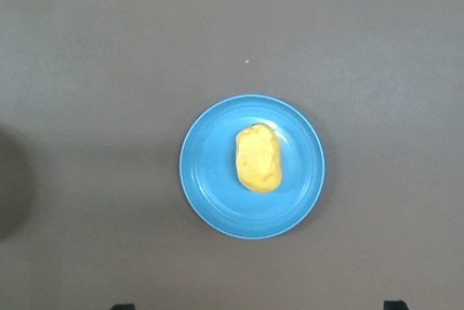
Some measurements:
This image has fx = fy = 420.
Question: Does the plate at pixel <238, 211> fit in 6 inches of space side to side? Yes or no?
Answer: no

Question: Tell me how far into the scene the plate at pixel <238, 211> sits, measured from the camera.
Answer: 23.2 inches

